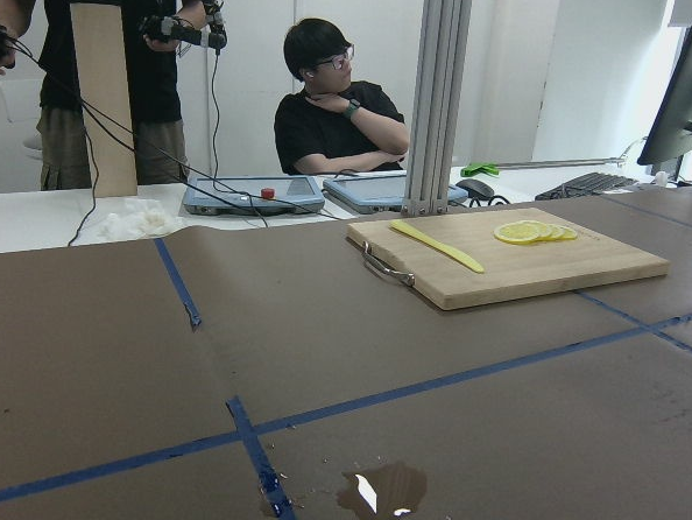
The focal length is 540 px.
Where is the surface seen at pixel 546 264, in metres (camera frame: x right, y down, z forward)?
(0.232, 0.005, 0.628)

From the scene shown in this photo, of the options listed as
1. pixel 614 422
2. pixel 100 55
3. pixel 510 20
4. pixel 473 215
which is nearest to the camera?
pixel 614 422

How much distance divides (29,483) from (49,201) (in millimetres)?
996

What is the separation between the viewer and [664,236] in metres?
0.814

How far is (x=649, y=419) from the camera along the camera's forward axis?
1.299ft

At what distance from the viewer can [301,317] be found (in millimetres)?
513

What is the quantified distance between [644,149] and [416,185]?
2.102ft

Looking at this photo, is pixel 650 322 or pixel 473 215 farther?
pixel 473 215

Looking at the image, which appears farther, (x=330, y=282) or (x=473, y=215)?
(x=473, y=215)

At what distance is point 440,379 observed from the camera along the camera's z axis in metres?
0.430

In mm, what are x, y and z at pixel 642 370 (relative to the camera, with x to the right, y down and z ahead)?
(250, 93, 457)

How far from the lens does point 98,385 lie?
39.8 cm

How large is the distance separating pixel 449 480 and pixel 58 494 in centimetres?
22.6

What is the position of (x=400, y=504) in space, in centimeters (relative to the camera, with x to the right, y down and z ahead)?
(3.1, 14.0, 31.0)

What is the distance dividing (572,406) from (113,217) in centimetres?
85.6

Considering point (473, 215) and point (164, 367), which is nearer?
point (164, 367)

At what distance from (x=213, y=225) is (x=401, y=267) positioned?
565 millimetres

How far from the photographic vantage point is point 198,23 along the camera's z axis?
4.156 ft

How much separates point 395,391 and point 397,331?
9.2 cm

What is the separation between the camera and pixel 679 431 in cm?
38.4

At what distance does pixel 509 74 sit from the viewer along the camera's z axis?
2.671 meters

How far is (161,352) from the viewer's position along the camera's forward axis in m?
0.444

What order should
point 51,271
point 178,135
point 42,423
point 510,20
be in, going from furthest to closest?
point 510,20 > point 178,135 > point 51,271 > point 42,423
